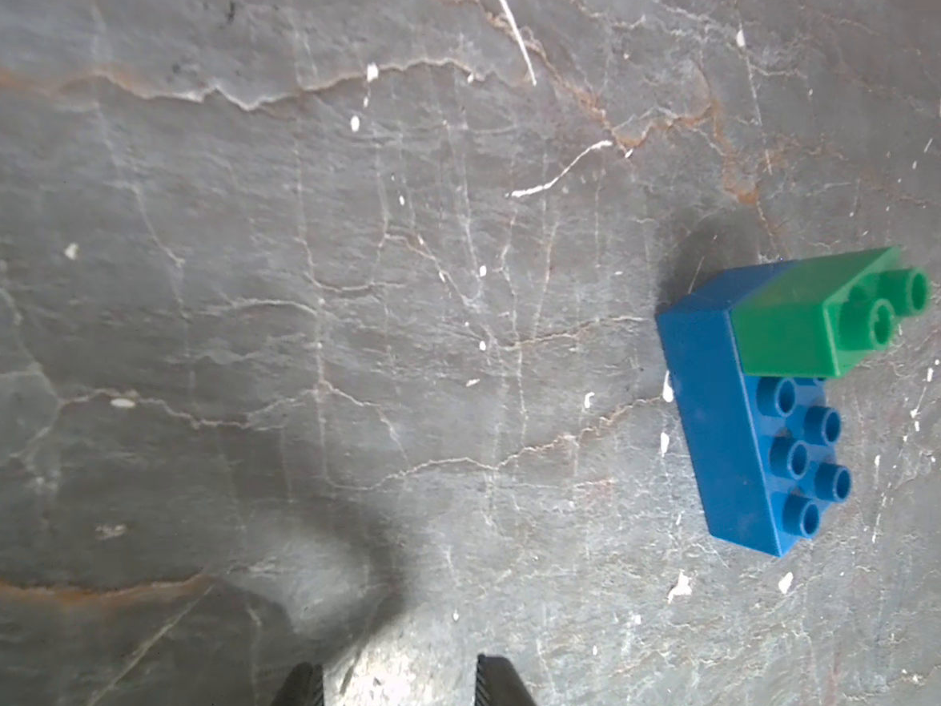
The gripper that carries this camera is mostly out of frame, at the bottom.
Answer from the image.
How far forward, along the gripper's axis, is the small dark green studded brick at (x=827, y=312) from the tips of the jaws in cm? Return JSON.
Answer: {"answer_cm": 3.9}
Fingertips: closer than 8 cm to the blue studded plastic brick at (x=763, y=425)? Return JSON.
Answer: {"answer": false}
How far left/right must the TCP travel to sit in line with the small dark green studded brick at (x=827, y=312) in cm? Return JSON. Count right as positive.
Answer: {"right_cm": 8.5}
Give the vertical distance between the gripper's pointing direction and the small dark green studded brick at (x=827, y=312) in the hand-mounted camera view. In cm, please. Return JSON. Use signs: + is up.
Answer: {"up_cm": 5.4}
